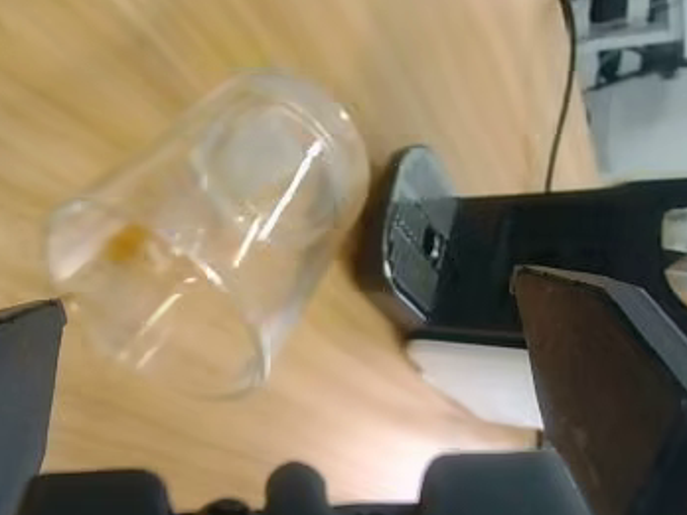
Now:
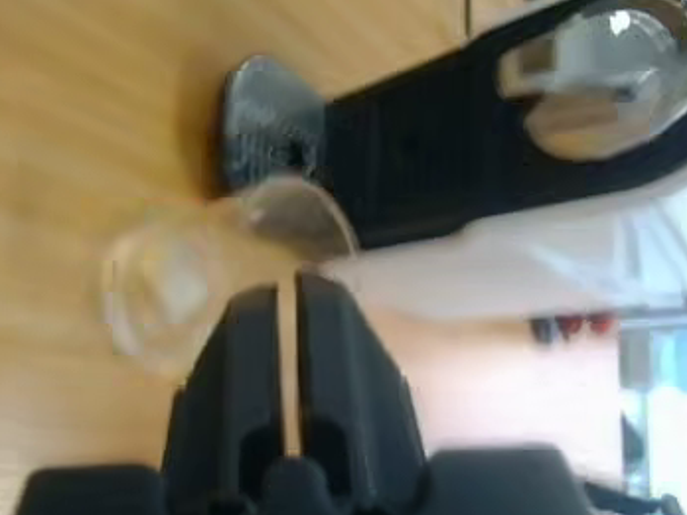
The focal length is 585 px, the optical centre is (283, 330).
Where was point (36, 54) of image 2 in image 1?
[261, 102]
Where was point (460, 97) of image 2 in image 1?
[594, 233]
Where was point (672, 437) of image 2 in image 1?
out of view
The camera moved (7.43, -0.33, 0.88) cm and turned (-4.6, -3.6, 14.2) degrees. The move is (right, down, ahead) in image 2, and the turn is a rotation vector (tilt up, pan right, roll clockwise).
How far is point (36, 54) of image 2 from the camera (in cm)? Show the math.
In image 1: (261, 102)
Lens distortion: small
Corrected for the turn = (261, 102) rotated by (4.6, 3.6, -14.2) degrees = (234, 56)
Disparity in x = 234 - 36 = 198 px
Pixels from centre = 234 - 283 = -49 px
Depth = (focal length × move right - pixels from centre × move ahead) / disparity = (585 × 7.43 - (-49) × 0.88) / 198 = (4346.55 - (-43.12)) / 198 = 4389.67 / 198 = 22.2 cm
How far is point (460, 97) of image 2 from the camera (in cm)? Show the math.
In image 1: (594, 233)
Lens distortion: small
Corrected for the turn = (594, 233) rotated by (4.6, 3.6, -14.2) degrees = (608, 97)
Disparity in x = 608 - 460 = 148 px
Pixels from centre = 608 - 283 = 325 px
Depth = (focal length × move right - pixels from centre × move ahead) / disparity = (585 × 7.43 - 325 × 0.88) / 148 = (4346.55 - 286) / 148 = 4060.55 / 148 = 27.4 cm
